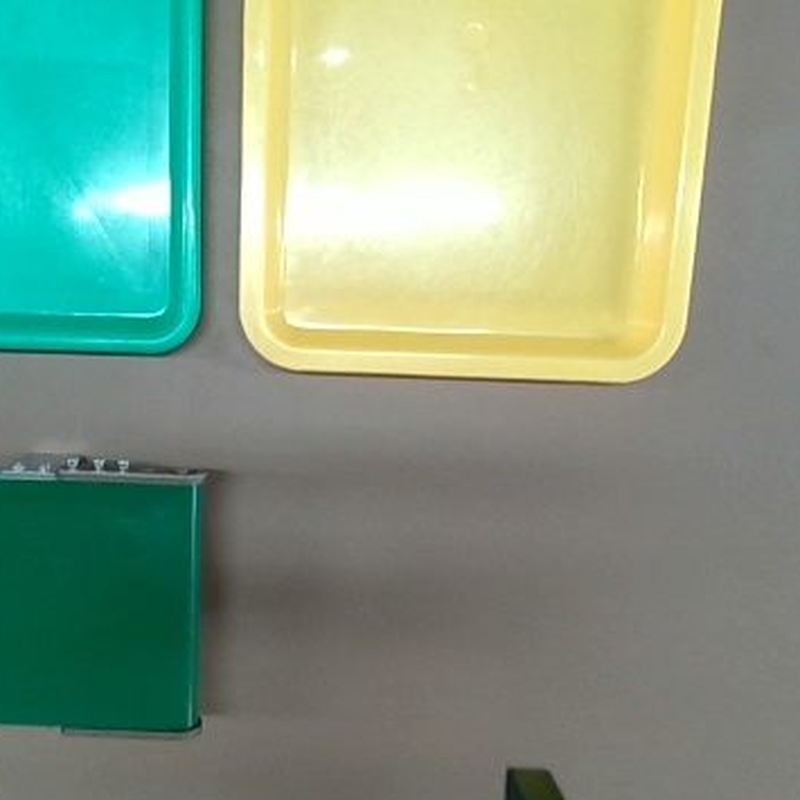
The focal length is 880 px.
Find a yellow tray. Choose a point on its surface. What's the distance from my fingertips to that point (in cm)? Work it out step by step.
Where the fingertips would meet: pixel (257, 789), depth ≈ 16.4 cm
Yellow tray: pixel (476, 102), depth ≈ 51.8 cm
Forward = object depth - fingertip depth = 51.8 - 16.4 = 35.4 cm
Right of the fingertips ≈ 10.7 cm
Down from the fingertips ≈ -28.0 cm
Straight-line distance = sqrt(forward^2 + right^2 + down^2) = sqrt(35.4^2 + 10.7^2 + (-28.0)^2) = 46.4 cm
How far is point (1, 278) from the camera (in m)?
0.54
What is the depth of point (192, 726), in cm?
52.3
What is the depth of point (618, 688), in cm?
58.6
